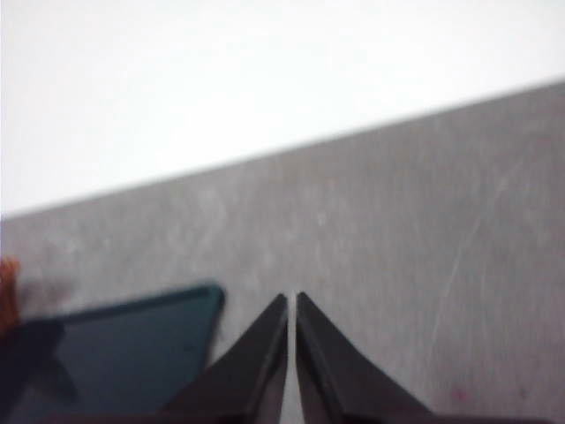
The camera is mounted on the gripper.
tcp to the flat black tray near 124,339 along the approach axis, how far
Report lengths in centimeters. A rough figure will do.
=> ~22 cm
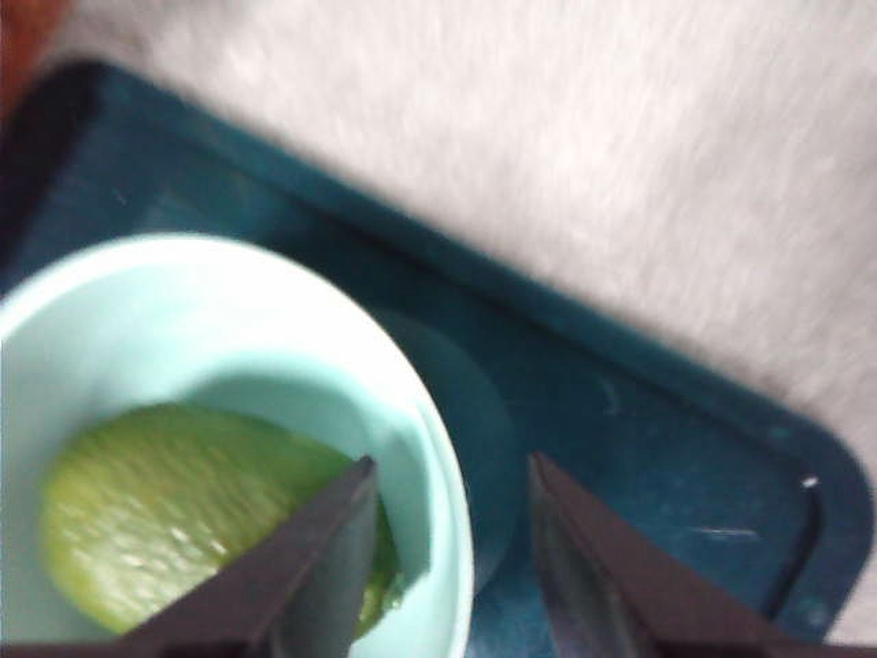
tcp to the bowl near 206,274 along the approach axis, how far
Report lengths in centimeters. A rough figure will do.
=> ~2 cm
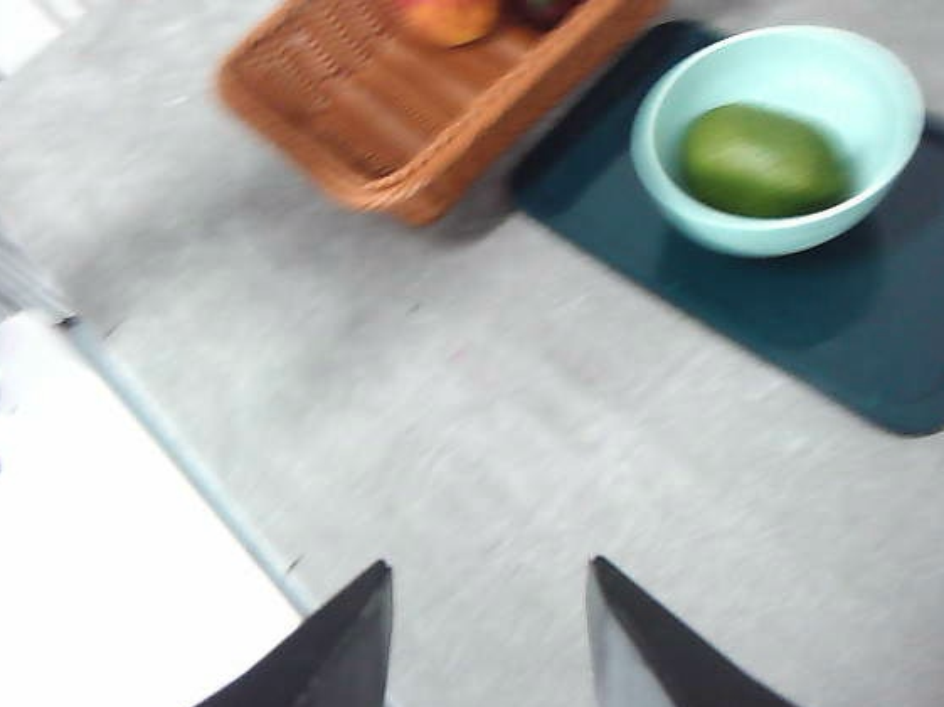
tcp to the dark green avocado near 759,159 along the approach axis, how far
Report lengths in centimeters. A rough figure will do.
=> ~26 cm
